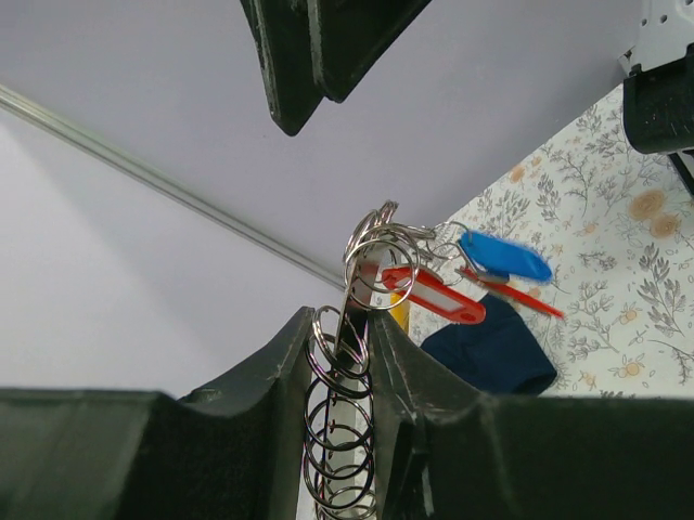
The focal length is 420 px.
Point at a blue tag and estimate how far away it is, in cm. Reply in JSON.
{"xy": [504, 259], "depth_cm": 16.4}
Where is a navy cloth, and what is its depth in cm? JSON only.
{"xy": [495, 354], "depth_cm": 51.6}
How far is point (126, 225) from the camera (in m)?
0.848
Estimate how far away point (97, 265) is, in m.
0.777
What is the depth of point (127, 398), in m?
0.033
